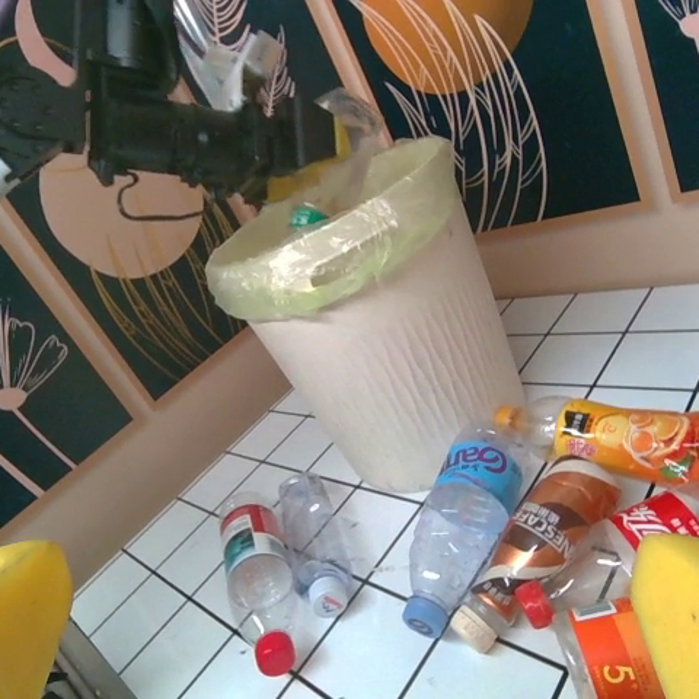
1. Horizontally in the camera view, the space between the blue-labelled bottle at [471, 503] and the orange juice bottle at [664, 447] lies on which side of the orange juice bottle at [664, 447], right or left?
left
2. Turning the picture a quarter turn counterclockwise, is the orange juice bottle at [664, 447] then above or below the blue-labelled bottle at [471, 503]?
above
